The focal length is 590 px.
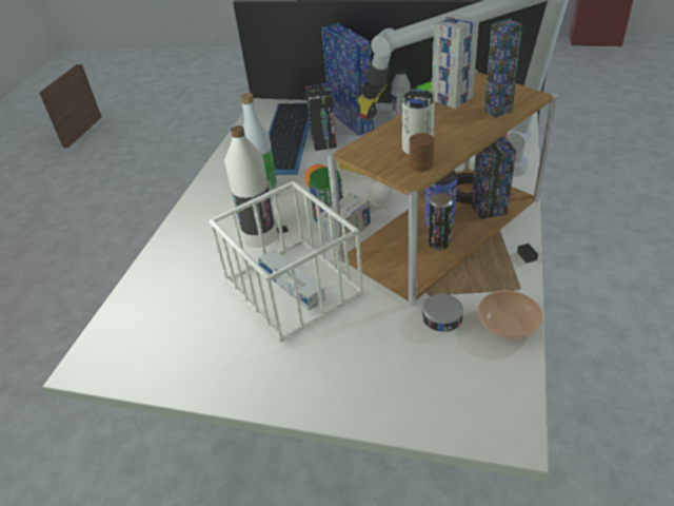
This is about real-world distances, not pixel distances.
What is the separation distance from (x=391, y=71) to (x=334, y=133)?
337mm

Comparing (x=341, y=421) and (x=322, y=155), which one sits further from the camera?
(x=322, y=155)

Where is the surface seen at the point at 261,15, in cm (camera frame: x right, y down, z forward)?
(-24.5, -77.3, 191.2)

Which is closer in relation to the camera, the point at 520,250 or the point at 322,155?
the point at 520,250

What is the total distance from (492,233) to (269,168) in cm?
60.1

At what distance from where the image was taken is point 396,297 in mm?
1307

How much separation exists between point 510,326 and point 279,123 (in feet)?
3.498

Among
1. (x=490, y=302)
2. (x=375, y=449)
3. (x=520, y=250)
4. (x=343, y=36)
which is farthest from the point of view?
(x=343, y=36)

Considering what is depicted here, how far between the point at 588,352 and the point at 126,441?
1635mm

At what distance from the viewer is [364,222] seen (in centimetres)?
148.8

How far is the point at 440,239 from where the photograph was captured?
137.3 centimetres

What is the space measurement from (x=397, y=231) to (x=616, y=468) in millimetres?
1033

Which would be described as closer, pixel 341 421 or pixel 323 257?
pixel 341 421

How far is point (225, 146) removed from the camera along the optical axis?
6.164 feet

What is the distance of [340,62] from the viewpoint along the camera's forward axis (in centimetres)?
178.2

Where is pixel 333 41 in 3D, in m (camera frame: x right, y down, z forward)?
(-0.011, -0.637, 1.773)

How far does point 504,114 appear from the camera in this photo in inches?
50.88

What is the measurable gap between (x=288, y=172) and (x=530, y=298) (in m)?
0.802

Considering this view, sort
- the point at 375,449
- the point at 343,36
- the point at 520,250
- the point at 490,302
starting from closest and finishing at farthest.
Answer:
1. the point at 375,449
2. the point at 490,302
3. the point at 520,250
4. the point at 343,36

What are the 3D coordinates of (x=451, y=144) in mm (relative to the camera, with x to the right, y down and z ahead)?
(236, -223, 1216)

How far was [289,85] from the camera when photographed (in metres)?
2.056

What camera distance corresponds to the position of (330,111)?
5.683 ft

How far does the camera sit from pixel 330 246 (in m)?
1.174
